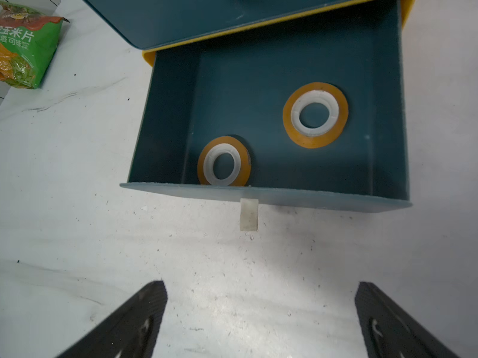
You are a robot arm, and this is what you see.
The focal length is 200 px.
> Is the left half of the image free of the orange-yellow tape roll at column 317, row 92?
yes
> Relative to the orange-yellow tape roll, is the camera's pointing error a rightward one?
no
